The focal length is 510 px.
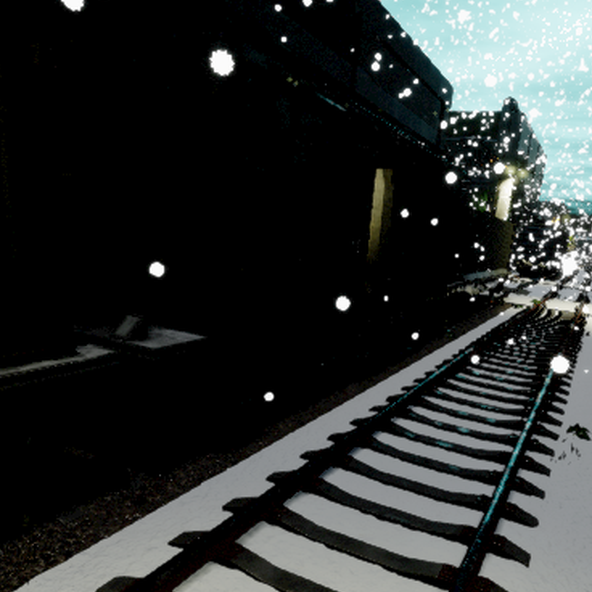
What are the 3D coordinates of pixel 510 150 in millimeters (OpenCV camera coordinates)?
(20715, -13588, 49198)

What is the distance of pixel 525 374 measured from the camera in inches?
466

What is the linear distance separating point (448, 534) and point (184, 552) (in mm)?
2558

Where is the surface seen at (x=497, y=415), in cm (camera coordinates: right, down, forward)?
(366, 217, 868)

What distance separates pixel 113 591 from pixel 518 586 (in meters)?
3.41

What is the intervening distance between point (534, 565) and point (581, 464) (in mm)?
3166

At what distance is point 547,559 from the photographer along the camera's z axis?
4541mm

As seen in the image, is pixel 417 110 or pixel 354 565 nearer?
pixel 354 565

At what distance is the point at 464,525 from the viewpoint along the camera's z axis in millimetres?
4846

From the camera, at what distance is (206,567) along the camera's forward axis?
4284mm

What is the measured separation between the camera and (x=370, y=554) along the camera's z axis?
14.7ft

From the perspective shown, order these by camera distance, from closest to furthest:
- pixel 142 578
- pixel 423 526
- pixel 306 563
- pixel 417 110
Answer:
1. pixel 142 578
2. pixel 306 563
3. pixel 423 526
4. pixel 417 110

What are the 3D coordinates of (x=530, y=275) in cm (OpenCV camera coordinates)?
(2529, -202, 5324)

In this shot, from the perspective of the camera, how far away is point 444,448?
706cm

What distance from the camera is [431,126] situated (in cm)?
2795

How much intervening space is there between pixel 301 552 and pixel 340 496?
1085 millimetres

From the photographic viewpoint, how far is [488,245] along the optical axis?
22542 millimetres

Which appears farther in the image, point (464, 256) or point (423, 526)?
point (464, 256)

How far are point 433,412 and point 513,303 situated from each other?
20293 millimetres

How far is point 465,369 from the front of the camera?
449 inches

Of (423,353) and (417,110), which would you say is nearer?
(423,353)

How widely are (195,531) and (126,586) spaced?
92cm

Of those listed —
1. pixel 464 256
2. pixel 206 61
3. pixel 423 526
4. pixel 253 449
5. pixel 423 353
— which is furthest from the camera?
pixel 464 256
